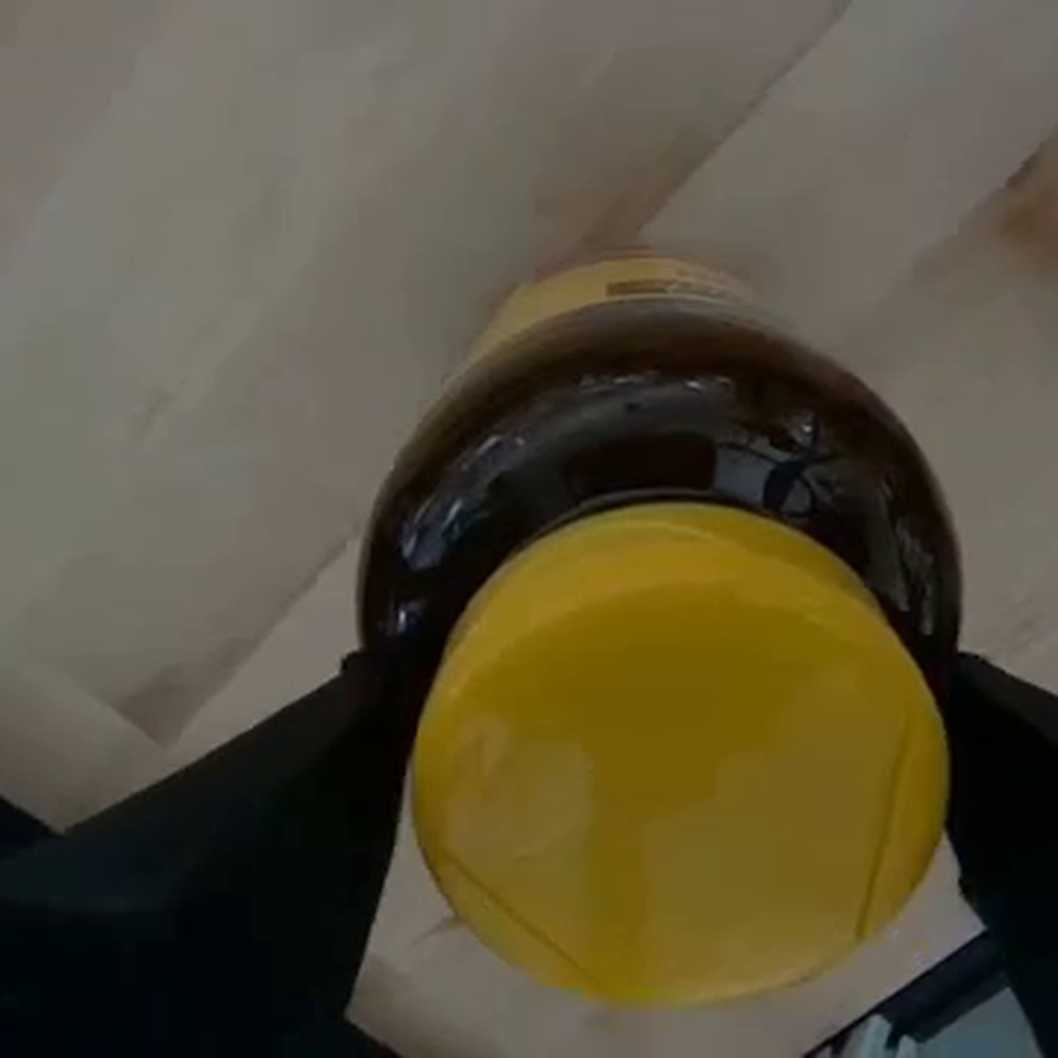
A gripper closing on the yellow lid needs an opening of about 0.04 m.
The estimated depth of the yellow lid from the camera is 0.08 m.
